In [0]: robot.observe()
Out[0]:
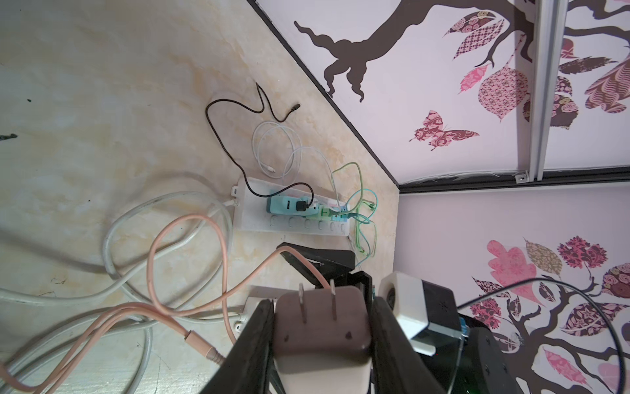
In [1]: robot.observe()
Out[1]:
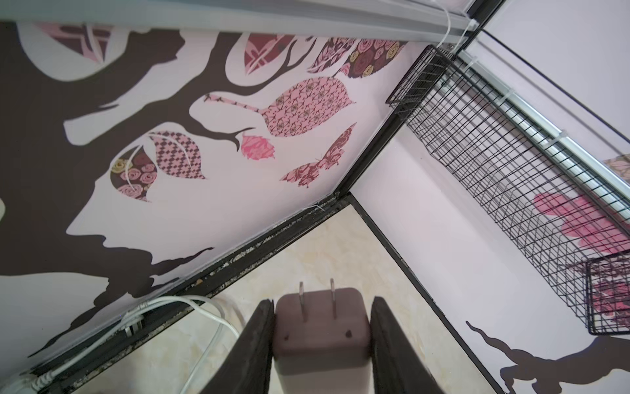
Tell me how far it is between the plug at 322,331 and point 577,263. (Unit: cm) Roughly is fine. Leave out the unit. 56
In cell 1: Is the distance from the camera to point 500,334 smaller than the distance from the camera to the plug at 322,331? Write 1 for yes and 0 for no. 0
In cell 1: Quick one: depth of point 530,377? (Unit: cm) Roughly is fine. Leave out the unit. 51
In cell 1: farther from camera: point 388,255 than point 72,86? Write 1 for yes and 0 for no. 1
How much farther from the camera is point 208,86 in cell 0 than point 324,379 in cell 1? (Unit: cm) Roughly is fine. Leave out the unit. 24
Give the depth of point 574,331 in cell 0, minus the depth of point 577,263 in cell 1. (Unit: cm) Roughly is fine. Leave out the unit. 16
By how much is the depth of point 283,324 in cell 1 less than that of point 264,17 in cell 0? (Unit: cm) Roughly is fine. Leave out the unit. 36
